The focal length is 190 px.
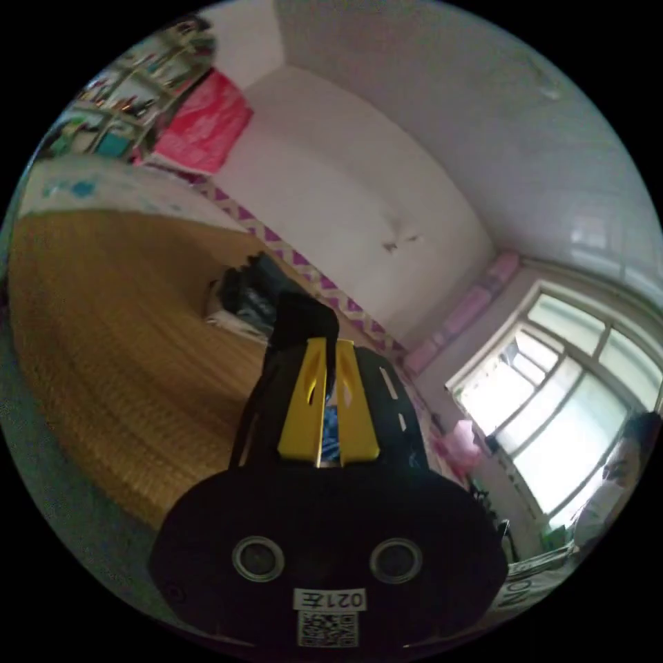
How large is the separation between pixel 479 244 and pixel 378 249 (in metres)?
1.773

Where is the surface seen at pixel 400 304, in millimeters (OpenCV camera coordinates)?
(1059, -533, 2973)

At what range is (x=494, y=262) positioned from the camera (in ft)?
8.223

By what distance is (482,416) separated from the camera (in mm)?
1947

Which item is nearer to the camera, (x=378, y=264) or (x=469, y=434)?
(x=469, y=434)

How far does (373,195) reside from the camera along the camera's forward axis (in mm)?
2227

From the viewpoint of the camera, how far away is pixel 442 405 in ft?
7.772

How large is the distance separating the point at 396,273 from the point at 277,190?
2.081 meters

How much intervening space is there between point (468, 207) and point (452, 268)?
104.9 centimetres

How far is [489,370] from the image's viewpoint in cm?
225.4

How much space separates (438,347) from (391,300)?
3.530 feet

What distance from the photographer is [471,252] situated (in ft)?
8.311

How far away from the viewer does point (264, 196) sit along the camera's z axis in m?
2.171

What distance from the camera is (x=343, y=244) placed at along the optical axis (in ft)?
8.427

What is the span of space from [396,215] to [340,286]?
1.325 metres

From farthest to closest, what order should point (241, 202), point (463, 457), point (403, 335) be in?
point (403, 335) → point (241, 202) → point (463, 457)

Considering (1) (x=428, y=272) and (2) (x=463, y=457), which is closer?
(2) (x=463, y=457)

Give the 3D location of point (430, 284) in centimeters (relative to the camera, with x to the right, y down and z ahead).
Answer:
(153.4, -85.3, 282.3)

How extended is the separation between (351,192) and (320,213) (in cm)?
51.0

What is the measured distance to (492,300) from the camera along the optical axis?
240.5 centimetres

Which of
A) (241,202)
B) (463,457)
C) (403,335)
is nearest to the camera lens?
(463,457)

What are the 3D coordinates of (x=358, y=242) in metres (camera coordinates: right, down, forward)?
(0.345, -1.347, 2.548)

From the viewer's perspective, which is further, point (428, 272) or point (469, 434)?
point (428, 272)
